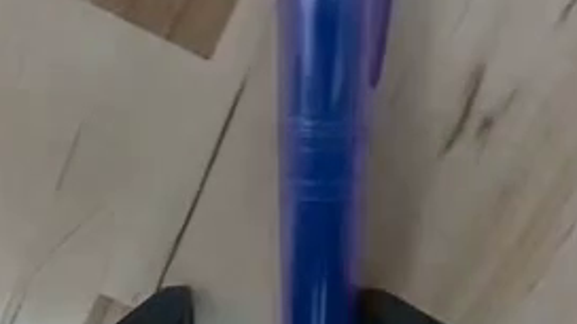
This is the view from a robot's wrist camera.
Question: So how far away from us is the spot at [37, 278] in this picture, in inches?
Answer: 3.9 in.

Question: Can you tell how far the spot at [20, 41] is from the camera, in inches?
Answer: 3.6 in.

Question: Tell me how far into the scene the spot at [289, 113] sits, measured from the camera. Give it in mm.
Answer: 92 mm.

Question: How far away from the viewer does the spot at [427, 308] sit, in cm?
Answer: 10.8 cm.

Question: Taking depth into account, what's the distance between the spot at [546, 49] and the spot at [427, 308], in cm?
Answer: 4.2 cm.

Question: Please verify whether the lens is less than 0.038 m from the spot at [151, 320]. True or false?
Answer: False.

